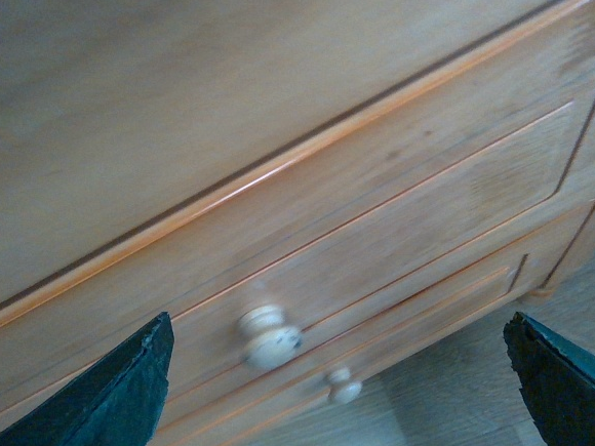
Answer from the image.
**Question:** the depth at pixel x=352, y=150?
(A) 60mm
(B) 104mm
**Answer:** B

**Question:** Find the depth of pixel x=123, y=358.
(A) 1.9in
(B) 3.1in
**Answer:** B

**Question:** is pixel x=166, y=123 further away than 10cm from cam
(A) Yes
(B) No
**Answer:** B

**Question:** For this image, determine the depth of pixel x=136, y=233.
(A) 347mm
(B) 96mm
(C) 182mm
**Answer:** B

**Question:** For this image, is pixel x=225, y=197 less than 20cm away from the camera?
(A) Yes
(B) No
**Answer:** A

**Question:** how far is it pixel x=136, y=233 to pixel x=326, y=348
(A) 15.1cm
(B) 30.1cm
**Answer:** A

